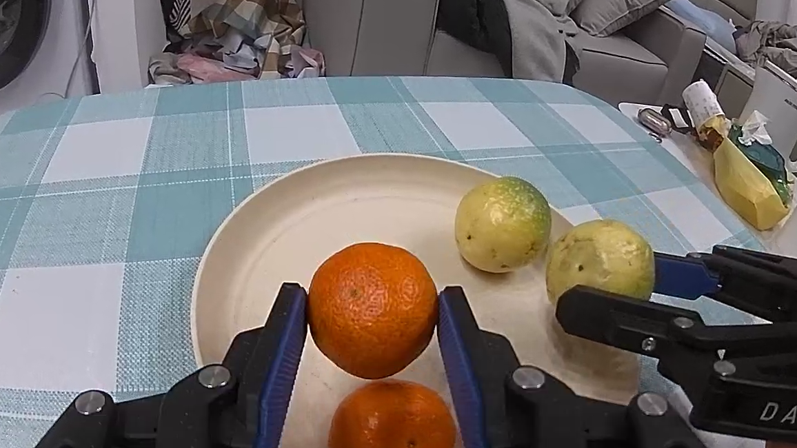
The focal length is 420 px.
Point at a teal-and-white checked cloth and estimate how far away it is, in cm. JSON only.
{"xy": [39, 275], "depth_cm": 16.7}
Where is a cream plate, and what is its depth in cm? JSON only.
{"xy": [400, 200], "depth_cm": 23.9}
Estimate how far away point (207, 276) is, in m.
0.160
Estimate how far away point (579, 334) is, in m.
0.134
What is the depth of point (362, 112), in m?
0.339
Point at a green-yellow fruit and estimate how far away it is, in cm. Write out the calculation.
Position in the image: (503, 222)
Edge pixels: (502, 178), (502, 271)
Span in the image = 271 − 178 = 93 px
True span ≈ 4.4 cm
Distance from the camera = focal length × true span ÷ span in the image = 420 × 4.4 ÷ 93 = 19.9 cm
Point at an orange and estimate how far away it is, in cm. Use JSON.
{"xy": [391, 433], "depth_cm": 10.9}
